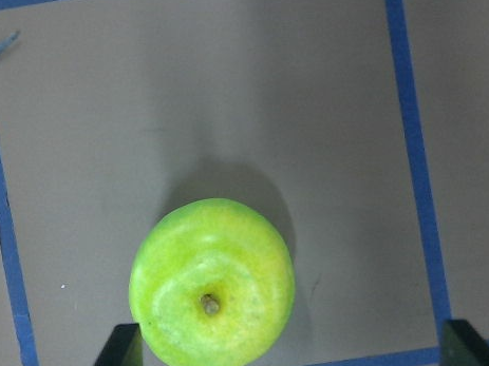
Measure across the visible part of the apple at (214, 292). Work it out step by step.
Actual size ~ 7.9 cm
Edges: (174, 211), (250, 362)
Size in pixels = sqrt((250 - 174)**2 + (362 - 211)**2) = 169 px
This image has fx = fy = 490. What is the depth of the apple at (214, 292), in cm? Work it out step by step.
Distance from the camera = focal length * actual size / size in pixels = 490 * 7.9 / 169 = 22.9 cm
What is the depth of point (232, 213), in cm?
23.0
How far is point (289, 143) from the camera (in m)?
0.272
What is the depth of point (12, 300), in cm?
27.8
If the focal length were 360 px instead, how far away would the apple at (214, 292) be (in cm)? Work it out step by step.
Distance from the camera = focal length * actual size / size in pixels = 360 * 7.9 / 169 = 16.8 cm
